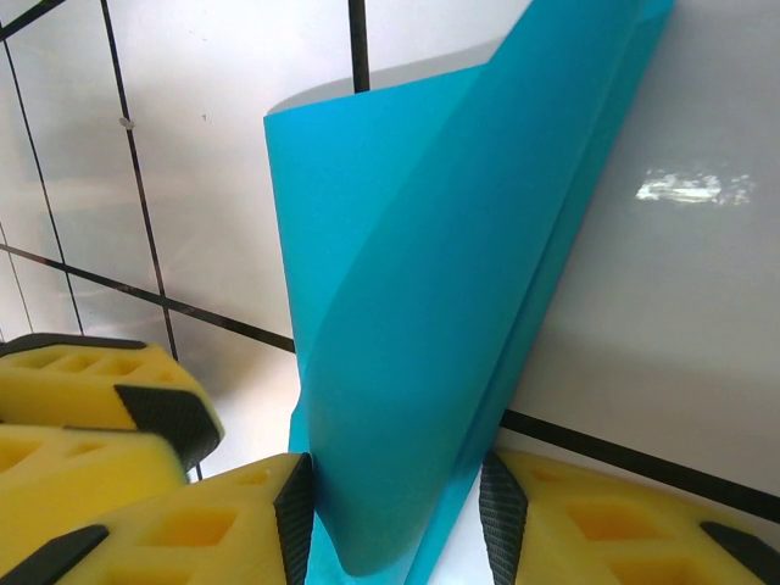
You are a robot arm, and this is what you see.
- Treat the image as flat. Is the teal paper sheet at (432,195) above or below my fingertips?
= above
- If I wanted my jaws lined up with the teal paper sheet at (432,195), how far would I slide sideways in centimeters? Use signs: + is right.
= 0.4
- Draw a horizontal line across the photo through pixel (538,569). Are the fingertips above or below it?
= above
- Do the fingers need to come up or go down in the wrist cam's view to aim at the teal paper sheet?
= up
